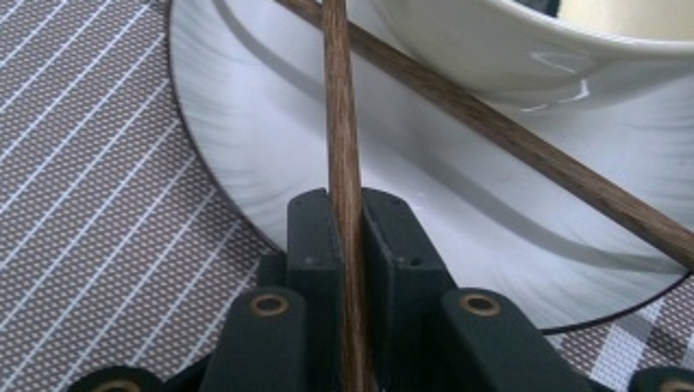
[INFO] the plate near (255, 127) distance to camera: 14.8 cm
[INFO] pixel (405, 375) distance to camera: 7.8 cm
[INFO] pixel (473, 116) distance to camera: 12.9 cm
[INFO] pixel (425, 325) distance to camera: 7.7 cm
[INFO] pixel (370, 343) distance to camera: 8.5 cm
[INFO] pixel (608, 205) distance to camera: 12.6 cm
